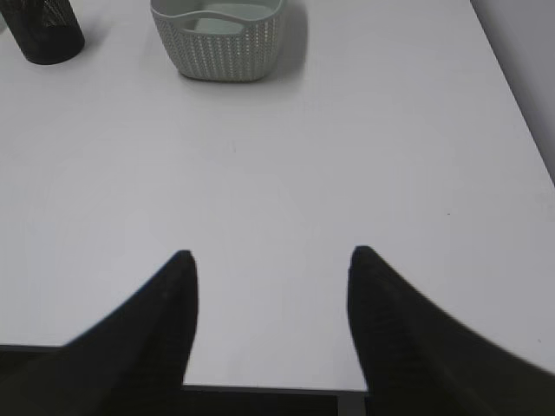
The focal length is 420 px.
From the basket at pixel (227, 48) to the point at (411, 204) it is 25.8 centimeters.
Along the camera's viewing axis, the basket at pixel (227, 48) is 47.1 centimeters out.
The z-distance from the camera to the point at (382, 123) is 47.2 centimeters.
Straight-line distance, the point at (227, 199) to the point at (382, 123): 19.5 centimeters.
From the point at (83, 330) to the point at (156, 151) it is 19.2 centimeters.
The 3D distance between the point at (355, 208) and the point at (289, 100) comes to 16.5 centimeters.
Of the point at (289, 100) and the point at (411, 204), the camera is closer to the point at (411, 204).
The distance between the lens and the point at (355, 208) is 40.3 centimeters.
